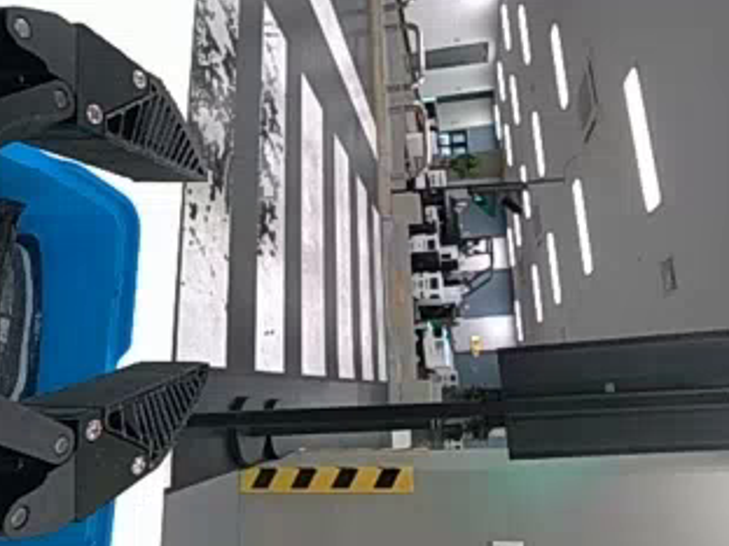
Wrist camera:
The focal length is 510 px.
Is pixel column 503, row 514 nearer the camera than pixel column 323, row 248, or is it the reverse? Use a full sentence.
Comparing how far pixel column 503, row 514 and pixel column 323, row 248 are from the camera, the nearer is pixel column 503, row 514.
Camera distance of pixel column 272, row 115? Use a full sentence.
Pixel column 272, row 115 appears at a camera distance of 3.11 m.
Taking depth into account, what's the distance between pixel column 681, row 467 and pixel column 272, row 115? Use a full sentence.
The estimated distance from pixel column 272, row 115 to pixel column 681, row 467 is 2.75 m.
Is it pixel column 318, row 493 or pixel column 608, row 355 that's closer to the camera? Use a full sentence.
Of pixel column 318, row 493 and pixel column 608, row 355, the shallower in depth is pixel column 608, row 355.
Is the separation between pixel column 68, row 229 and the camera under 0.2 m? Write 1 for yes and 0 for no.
0
